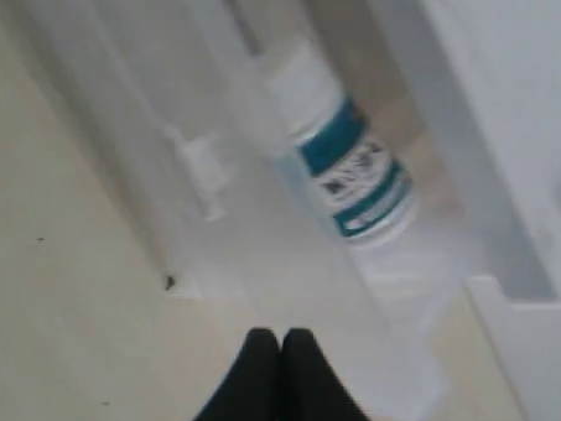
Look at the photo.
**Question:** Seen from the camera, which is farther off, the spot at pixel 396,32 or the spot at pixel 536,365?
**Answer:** spot at pixel 536,365

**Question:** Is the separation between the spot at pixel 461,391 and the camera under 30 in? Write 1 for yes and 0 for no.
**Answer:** 1

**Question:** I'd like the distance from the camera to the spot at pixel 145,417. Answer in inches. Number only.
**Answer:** 13.2

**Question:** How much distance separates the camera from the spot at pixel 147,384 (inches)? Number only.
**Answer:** 13.4

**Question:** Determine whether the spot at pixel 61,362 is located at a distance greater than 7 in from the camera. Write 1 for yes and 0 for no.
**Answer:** 1

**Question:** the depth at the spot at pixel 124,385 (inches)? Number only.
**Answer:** 13.1

